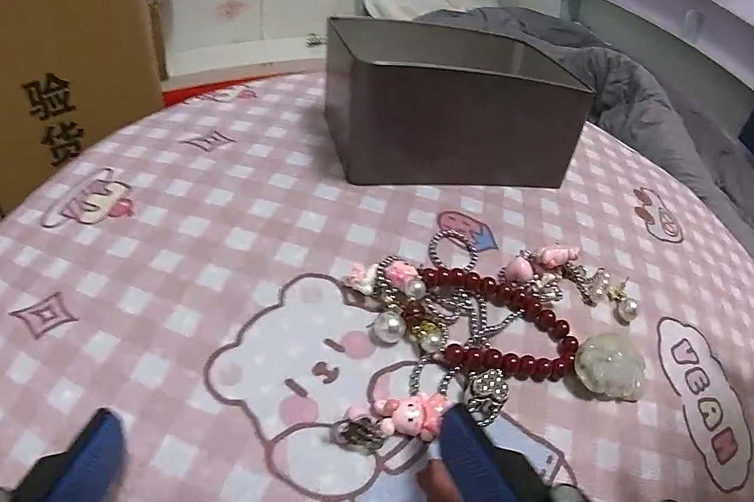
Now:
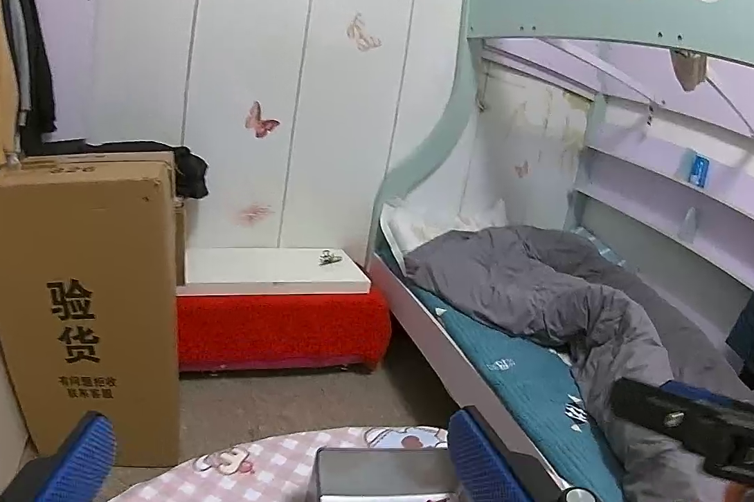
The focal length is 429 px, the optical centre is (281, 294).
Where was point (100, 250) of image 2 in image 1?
[73, 35]
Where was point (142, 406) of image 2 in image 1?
hidden
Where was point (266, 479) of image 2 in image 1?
[273, 99]
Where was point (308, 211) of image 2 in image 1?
[288, 0]
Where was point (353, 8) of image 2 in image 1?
out of view
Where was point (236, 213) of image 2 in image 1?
[212, 10]
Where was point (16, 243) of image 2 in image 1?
out of view
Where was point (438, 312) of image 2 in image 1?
hidden
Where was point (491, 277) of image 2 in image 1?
hidden
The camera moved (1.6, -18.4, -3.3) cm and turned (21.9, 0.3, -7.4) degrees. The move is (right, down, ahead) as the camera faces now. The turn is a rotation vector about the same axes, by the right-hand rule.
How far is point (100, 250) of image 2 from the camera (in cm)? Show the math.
Match in image 1: (73, 35)
Lens distortion: too large to triangulate
Depth by eye ≈ 83.0 cm
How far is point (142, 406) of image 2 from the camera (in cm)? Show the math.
Match in image 1: hidden, so can't triangulate
Depth by eye ≈ 105.2 cm
